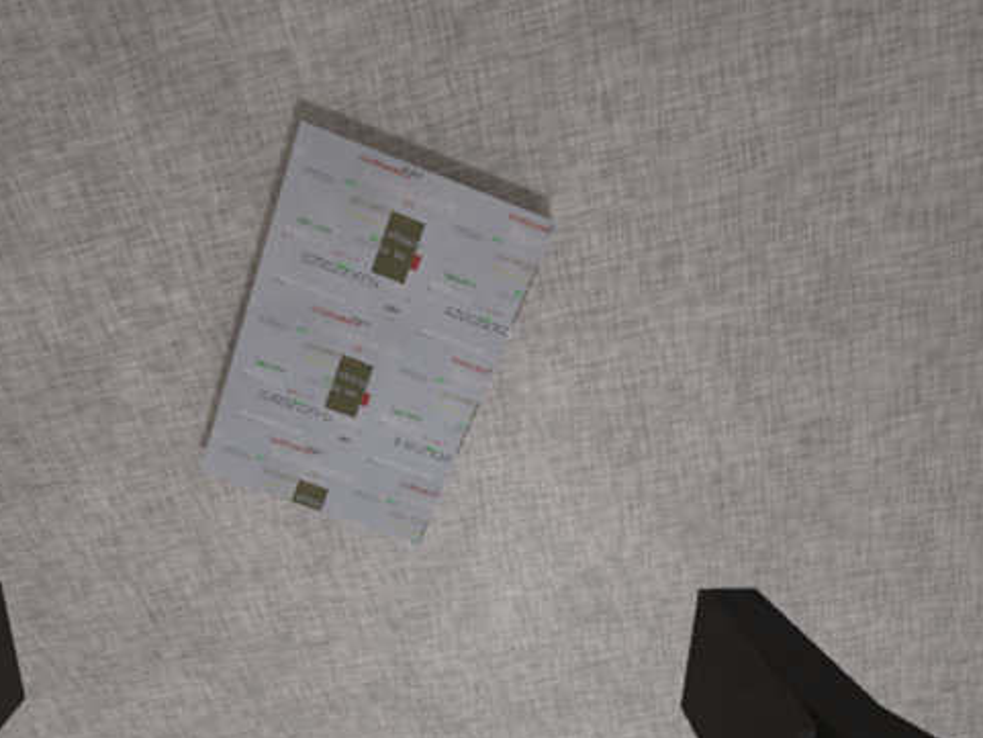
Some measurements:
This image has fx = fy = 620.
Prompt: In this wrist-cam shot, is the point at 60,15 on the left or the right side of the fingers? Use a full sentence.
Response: In the photo, the point at 60,15 is found to the left of the gripper.

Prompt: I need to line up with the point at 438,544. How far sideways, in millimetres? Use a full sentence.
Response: The lateral shift required before the jaws line up with the point at 438,544 is 21mm right.

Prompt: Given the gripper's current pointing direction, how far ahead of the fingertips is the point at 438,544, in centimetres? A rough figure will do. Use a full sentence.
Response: The forward offset of the point at 438,544 from the gripper's fingertips along the tool axis is 23cm.

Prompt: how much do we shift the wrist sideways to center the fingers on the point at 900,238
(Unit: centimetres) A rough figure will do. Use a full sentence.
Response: The lateral shift required before the jaws line up with the point at 900,238 is 24cm right.

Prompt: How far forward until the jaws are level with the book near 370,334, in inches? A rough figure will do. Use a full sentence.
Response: The along-axis distance from the fingertips to the book near 370,334 works out to 8in.

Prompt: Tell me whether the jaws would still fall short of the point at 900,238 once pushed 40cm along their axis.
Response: Nope

